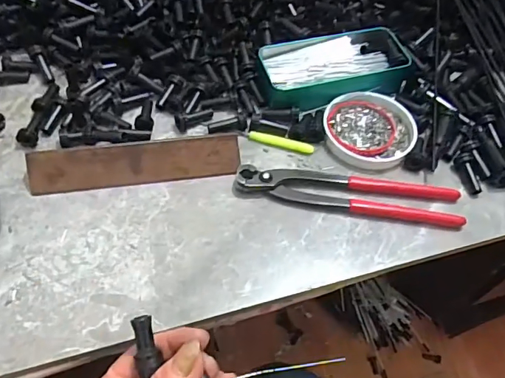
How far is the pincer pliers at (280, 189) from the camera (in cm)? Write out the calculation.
Opposite edges: (234, 182), (464, 217)
Real size across the line of sight ≈ 20.5 cm
Apparent size = √((464 - 234)² + (217 - 182)²) = 233 px
Focal length ≈ 460 px
Distance = focal length · real size / apparent size = 460 · 20.5 / 233 = 40.5 cm
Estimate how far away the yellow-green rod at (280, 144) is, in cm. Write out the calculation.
Opposite edges: (247, 134), (314, 151)
Real size across the line of sight ≈ 6.6 cm
Apparent size = √((314 - 247)² + (151 - 134)²) = 69 px
Distance = focal length · real size / apparent size = 460 · 6.6 / 69 = 44.0 cm
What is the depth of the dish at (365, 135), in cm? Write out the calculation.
Opposite edges: (324, 131), (417, 131)
Real size across the line of sight ≈ 9.1 cm
Apparent size = 417 - 324 = 93 px
Distance = focal length · real size / apparent size = 460 · 9.1 / 93 = 45.0 cm
